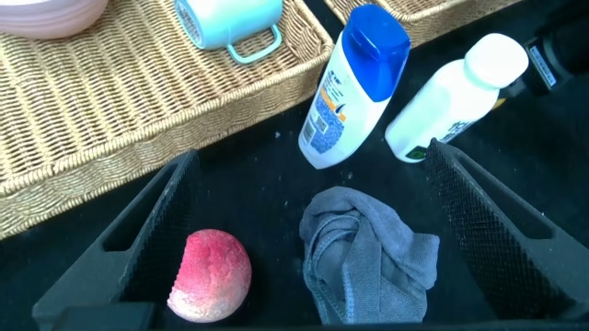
Can you tell if the grey cloth @ (369, 253) is more than 100 mm away from the camera?
yes
farther from camera: point (220, 317) than point (296, 31)?
no
Estimate the camera's range to point (327, 37).
about 302 mm
How far is point (510, 264) from where the picture was taken?
about 75 mm
